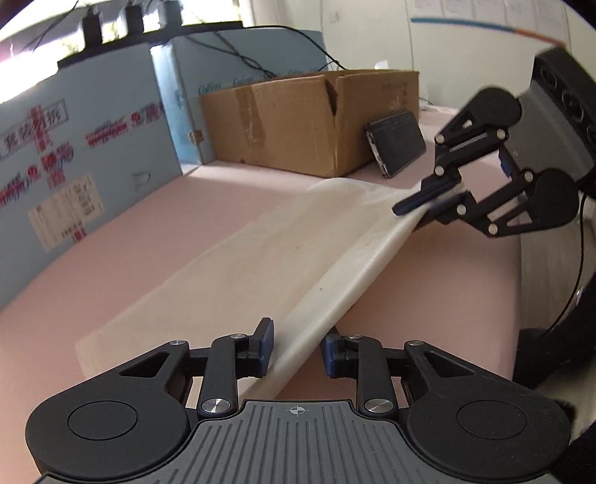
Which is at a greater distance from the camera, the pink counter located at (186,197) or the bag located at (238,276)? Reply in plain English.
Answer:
Looks like the pink counter.
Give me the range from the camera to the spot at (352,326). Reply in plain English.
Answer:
The depth is 170 millimetres.
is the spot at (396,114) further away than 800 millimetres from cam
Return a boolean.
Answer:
False
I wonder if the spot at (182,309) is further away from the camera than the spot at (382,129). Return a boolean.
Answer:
False
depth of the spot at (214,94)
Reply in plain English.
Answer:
Its depth is about 415 millimetres.
